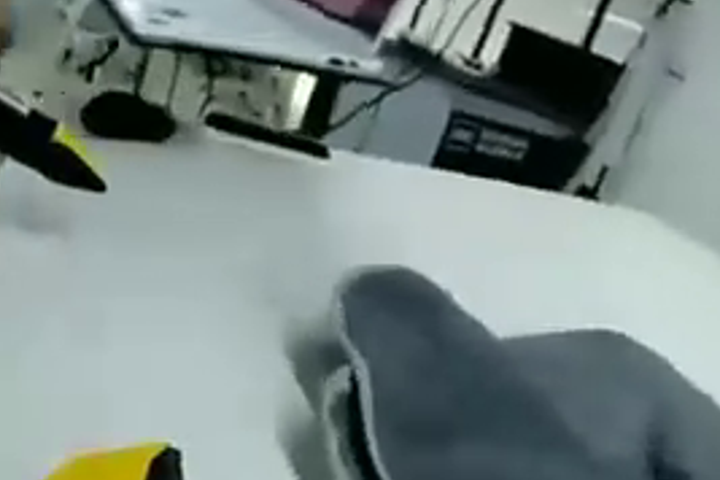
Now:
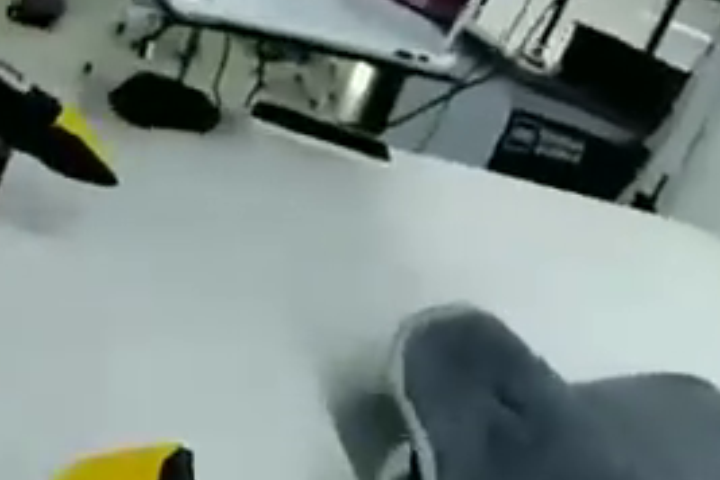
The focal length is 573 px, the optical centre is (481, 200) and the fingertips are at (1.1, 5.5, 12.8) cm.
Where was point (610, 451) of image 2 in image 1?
[543, 400]
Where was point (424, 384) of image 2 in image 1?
[363, 325]
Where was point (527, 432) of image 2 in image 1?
[456, 370]
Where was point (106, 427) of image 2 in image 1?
[103, 418]
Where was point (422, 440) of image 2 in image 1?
[359, 364]
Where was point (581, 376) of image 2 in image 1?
[512, 332]
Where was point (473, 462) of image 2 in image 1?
[408, 390]
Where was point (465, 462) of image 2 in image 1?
[401, 389]
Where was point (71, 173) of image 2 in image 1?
[66, 182]
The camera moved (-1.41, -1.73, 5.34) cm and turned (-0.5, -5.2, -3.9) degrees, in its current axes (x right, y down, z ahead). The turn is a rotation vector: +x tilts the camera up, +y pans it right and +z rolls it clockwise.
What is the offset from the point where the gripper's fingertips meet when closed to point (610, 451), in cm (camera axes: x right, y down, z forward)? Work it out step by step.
Match in image 1: (543, 400)
Lens distortion: too large to triangulate
Estimated depth ≈ 28.7 cm
Right of the camera ≈ 7.1 cm
Down from the camera ≈ 13.8 cm
Offset = (right, down, depth) − fingertips = (7.1, 13.8, 28.7) − (1.1, 5.5, 12.8) = (6.0, 8.3, 15.9) cm
Between the fingers? no
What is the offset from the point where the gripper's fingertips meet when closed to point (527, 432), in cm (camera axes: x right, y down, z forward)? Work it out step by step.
Match in image 1: (456, 370)
Lens distortion: too large to triangulate
Estimated depth ≈ 25.6 cm
Right of the camera ≈ 2.2 cm
Down from the camera ≈ 11.0 cm
Offset = (right, down, depth) − fingertips = (2.2, 11.0, 25.6) − (1.1, 5.5, 12.8) = (1.1, 5.5, 12.8) cm
Between the fingers? no
